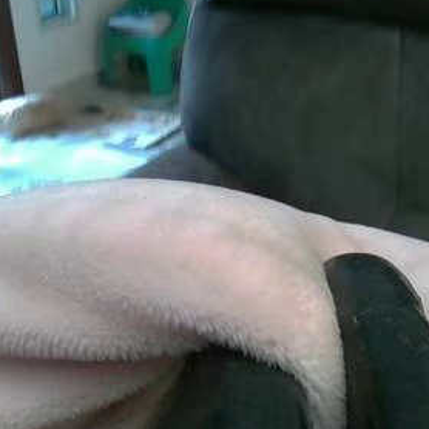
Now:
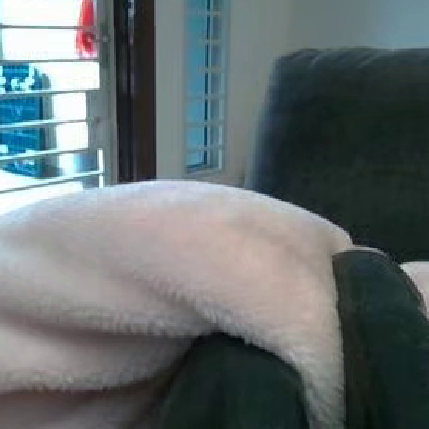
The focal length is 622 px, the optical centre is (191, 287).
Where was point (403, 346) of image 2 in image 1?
on the gripper
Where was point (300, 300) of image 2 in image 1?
moved
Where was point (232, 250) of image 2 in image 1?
moved
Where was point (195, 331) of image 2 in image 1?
moved
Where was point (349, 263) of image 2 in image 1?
on the gripper
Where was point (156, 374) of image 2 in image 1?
on the gripper
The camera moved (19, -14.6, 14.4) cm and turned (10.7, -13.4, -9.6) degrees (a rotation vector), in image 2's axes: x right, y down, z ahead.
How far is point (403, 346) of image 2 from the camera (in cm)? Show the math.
In image 1: it moves with the camera, so can't triangulate
Depth ≈ 6.4 cm
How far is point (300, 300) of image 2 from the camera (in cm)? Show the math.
In image 1: it moved, so can't triangulate
Depth ≈ 7.0 cm
